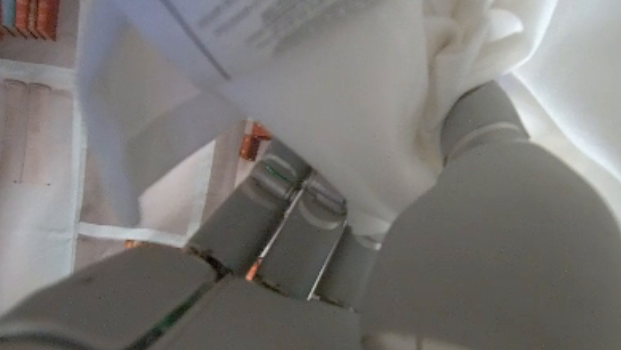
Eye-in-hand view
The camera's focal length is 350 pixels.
what is distance of the spot at pixel (32, 224) to the camera
=> 59.5 cm
What's the camera's distance to the spot at pixel (50, 213)?
=> 59.1 cm
distance from the spot at pixel (72, 117) to the spot at pixel (50, 213)?
=> 13.5 cm
Would the spot at pixel (37, 39) be more than 100 cm from the camera in this shot? (yes/no)
=> no
Depth to the spot at pixel (205, 173), please.
=> 56.2 cm
What is the depth value of the spot at pixel (24, 66)?
=> 57.9 cm
Please report the distance between the lens and the spot at pixel (42, 109).
=> 58.0 cm
